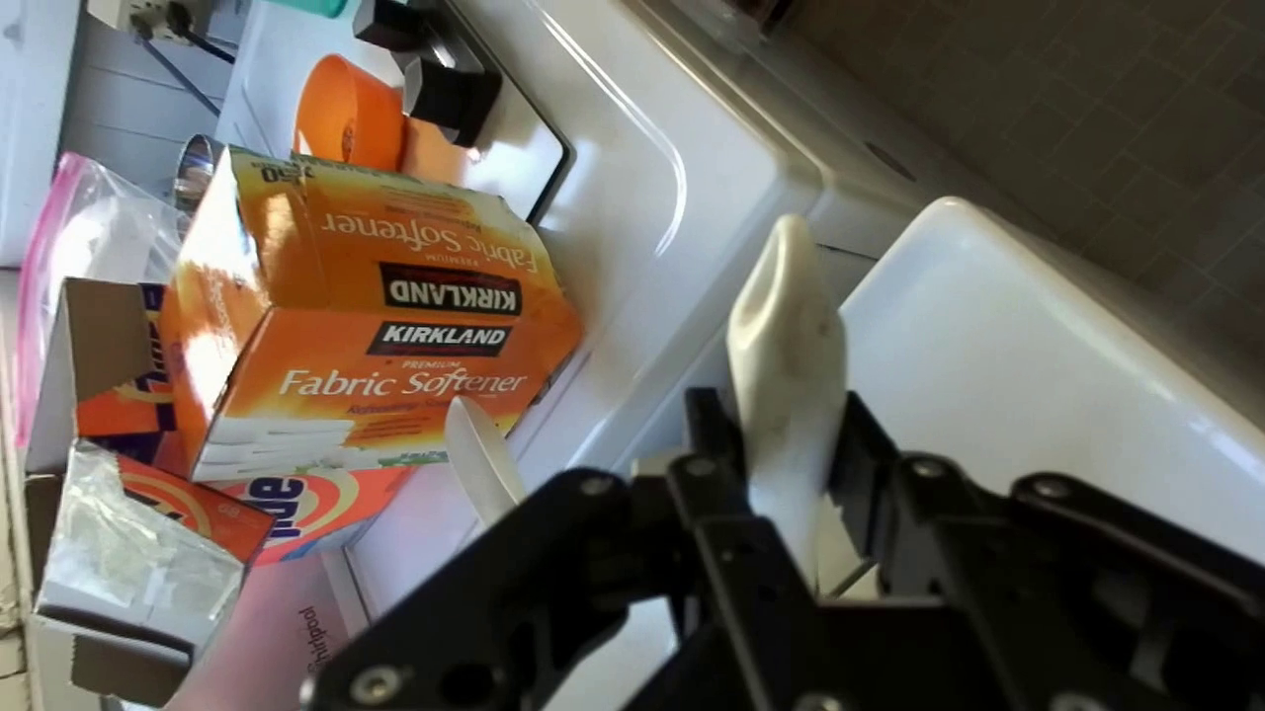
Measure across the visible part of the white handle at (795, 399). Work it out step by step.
True span ≈ 2.3 cm
Edge pixels: (734, 399), (845, 399)
Apparent span = 845 - 734 = 111 px
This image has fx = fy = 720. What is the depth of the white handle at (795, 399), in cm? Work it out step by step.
Distance from the camera = focal length × true span / apparent span = 720 × 2.3 / 111 = 14.9 cm
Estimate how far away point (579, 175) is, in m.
0.453
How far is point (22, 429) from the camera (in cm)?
57.6
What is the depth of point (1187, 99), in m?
1.011
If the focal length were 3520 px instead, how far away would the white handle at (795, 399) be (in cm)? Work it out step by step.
Distance from the camera = focal length × true span / apparent span = 3520 × 2.3 / 111 = 72.9 cm
